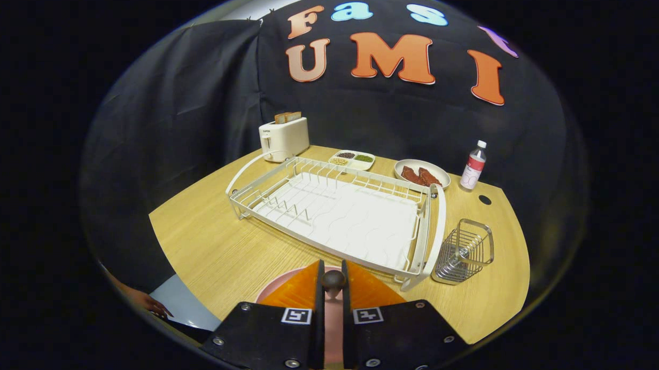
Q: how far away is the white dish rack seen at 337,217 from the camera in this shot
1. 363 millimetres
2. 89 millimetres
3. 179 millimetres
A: 1.
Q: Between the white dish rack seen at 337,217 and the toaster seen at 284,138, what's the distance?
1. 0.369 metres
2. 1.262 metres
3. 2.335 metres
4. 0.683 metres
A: 1.
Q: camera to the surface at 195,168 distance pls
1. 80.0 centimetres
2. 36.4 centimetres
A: 1.
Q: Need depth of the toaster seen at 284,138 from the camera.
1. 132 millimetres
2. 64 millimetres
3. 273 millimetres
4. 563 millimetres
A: 4.
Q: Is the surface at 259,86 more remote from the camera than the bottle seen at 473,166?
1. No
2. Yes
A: 2.
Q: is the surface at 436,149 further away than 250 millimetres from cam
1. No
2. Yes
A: 2.
